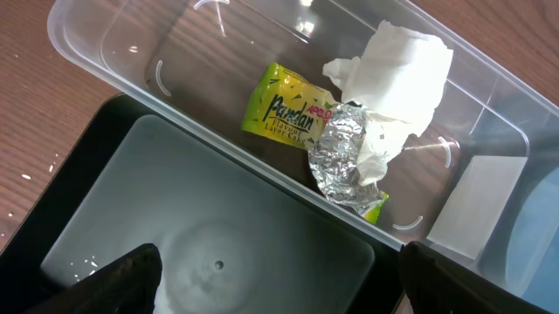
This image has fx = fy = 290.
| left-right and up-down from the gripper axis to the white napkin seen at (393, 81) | Right: 7.9 centimeters, up: 3.3 centimeters. |
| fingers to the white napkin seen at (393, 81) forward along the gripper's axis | 13.2 centimeters. |
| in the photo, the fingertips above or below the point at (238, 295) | Above. |
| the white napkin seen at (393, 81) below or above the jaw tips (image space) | Above. |
